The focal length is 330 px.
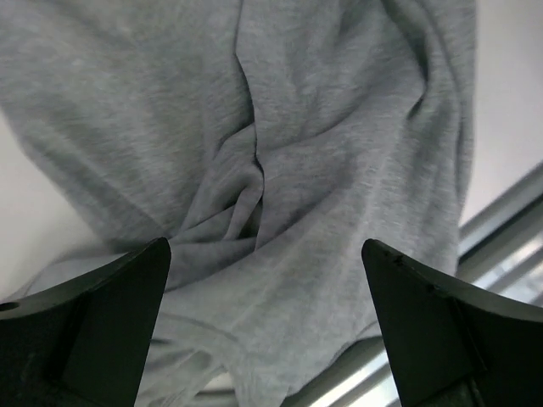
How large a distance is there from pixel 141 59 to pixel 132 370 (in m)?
0.158

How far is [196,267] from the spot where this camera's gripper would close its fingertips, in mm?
51

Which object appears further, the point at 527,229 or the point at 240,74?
the point at 527,229

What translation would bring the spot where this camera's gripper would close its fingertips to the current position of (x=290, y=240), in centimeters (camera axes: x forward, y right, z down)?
(2.1, 1.1, -0.2)

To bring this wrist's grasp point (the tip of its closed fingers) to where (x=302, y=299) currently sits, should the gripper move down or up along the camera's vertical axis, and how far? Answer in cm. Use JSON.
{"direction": "down", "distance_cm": 3.8}

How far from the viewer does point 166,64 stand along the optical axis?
18.5 cm

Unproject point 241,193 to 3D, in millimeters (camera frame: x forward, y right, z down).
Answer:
(182, -17, -7)

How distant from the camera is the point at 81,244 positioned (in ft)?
0.668

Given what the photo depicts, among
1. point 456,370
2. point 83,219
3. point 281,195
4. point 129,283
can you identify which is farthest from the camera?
point 83,219

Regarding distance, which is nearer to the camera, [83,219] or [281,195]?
[281,195]

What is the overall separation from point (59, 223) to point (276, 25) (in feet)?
0.569

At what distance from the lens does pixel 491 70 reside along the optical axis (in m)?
0.194

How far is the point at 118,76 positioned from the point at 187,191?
75mm

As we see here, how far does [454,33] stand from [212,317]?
0.669 ft

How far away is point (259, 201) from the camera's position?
0.591ft

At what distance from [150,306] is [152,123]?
0.360 ft

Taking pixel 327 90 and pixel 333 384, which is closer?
pixel 327 90

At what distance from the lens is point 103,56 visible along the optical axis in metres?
0.182

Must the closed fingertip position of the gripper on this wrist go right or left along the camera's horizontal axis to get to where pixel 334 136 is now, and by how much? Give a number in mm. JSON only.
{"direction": "right", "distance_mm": 34}

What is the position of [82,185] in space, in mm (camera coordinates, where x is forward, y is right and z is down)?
(196, -114, -13)

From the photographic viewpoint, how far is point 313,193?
172 millimetres

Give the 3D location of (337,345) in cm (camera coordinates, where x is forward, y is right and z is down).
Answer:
(22.5, 4.4, 9.5)

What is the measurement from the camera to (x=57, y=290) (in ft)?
0.289

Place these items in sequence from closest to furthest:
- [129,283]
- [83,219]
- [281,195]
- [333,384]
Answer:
[129,283], [281,195], [83,219], [333,384]

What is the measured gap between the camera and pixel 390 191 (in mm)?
206

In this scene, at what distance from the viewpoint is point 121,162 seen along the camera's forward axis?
0.195 m

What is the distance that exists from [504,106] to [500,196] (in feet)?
0.183
